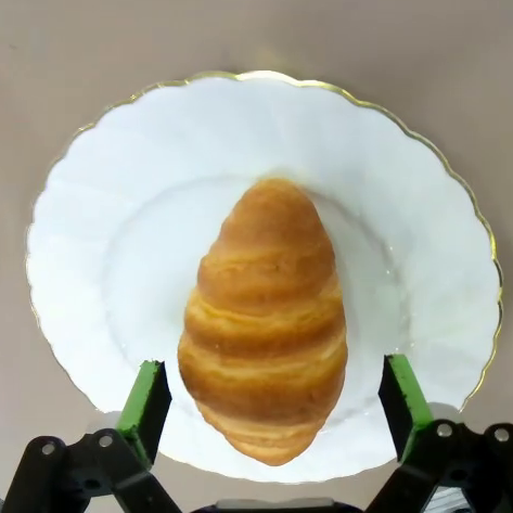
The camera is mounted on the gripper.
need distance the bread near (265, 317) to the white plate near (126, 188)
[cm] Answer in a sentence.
The estimated distance from the white plate near (126, 188) to the bread near (265, 317) is 7.4 cm.
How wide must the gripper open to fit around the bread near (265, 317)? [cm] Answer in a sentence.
Side to side, the width of the bread near (265, 317) is about 6.2 cm.
